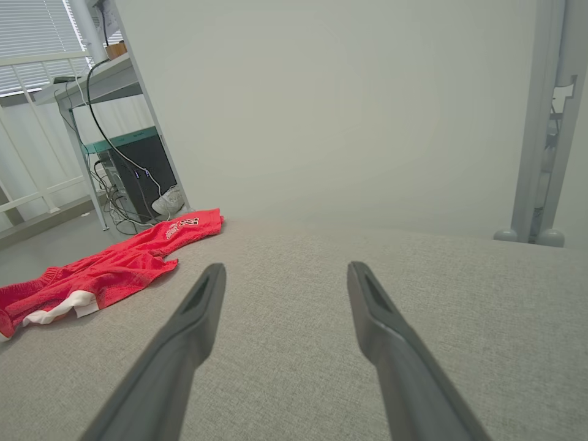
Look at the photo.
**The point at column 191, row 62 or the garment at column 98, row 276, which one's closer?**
The garment at column 98, row 276 sits closer.

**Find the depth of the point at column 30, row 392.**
24.9 cm.

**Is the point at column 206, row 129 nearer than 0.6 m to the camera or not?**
no

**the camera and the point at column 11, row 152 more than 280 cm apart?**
no

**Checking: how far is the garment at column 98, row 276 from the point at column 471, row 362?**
Somewhere around 38.8 cm.

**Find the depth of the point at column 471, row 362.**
The depth is 19.1 cm.

